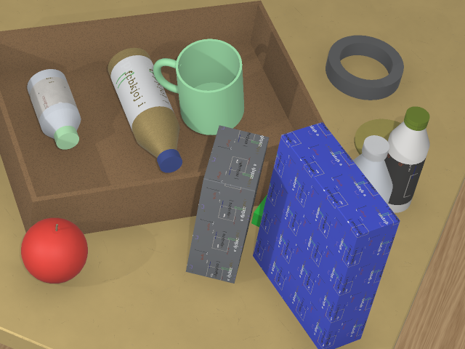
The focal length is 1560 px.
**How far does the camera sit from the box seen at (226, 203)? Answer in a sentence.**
The range from the camera to the box seen at (226, 203) is 1.81m.

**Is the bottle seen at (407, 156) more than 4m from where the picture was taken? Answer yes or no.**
No

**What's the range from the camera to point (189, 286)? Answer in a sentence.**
The camera depth at point (189, 286) is 1.90m.

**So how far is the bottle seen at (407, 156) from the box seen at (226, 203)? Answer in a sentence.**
The direct distance between the bottle seen at (407, 156) and the box seen at (226, 203) works out to 0.27m.

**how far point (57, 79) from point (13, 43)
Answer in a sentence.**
Point (57, 79) and point (13, 43) sit about 0.09m from each other.

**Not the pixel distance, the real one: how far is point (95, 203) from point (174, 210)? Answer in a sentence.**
Point (95, 203) and point (174, 210) sit about 0.11m from each other.

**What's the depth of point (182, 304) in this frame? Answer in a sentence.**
Along the camera's viewing axis, point (182, 304) is 1.88m out.

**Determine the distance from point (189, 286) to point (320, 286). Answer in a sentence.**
Measured in 3D, the distance from point (189, 286) to point (320, 286) is 0.18m.

